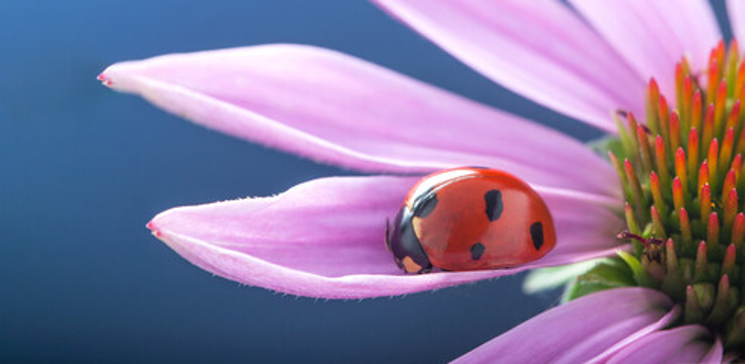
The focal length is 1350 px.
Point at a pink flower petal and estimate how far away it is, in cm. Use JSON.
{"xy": [355, 114], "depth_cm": 6.1}
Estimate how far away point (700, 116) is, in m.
0.064
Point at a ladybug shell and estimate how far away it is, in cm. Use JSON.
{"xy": [478, 220], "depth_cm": 5.5}
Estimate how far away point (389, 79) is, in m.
0.063
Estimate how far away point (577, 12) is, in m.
0.070
